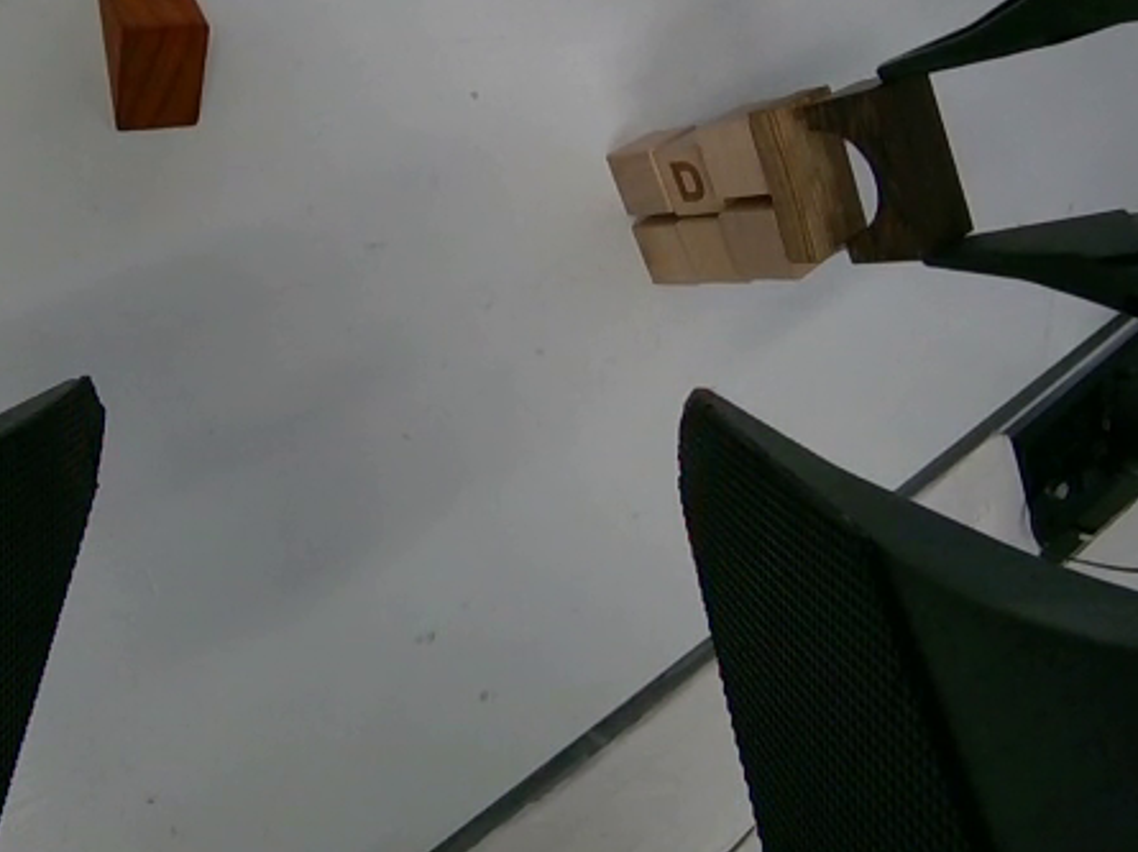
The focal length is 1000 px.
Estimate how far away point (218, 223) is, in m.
0.366
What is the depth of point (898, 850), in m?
0.079
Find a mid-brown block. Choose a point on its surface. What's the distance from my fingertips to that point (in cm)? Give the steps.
Where the fingertips would meet: at (383, 399), depth ≈ 14.9 cm
Mid-brown block: at (157, 37), depth ≈ 32.9 cm
Forward = object depth - fingertip depth = 32.9 - 14.9 = 18.0 cm
Right of the fingertips ≈ -8.2 cm
Down from the fingertips ≈ -9.8 cm
Total distance = √(forward² + right² + down²) = √(18.0² + (-8.2)² + (-9.8)²) = 22.1 cm
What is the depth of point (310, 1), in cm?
38.2
